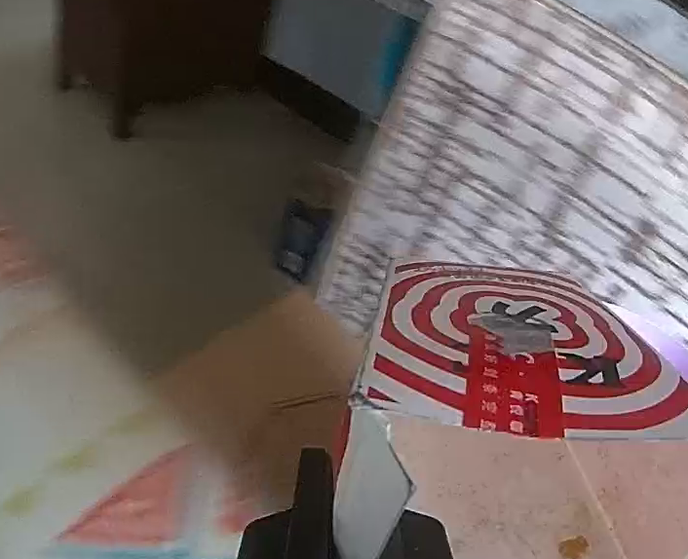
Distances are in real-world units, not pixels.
The vector from pixel 223,266 to pixel 55,155 has a length of 0.61 m.
Pixel 203,214 has a depth from the camera of 1.47 m.
Between pixel 55,155 and pixel 392,220, the one that lies farther from the camera is pixel 55,155.
The depth of pixel 296,181 is 1.64 m.
In camera coordinates, pixel 88,212 has a depth of 1.38 m.
Pixel 223,266 appears at a camera distance of 1.37 m.
Pixel 400,206 appears at a camera distance of 0.60 m.
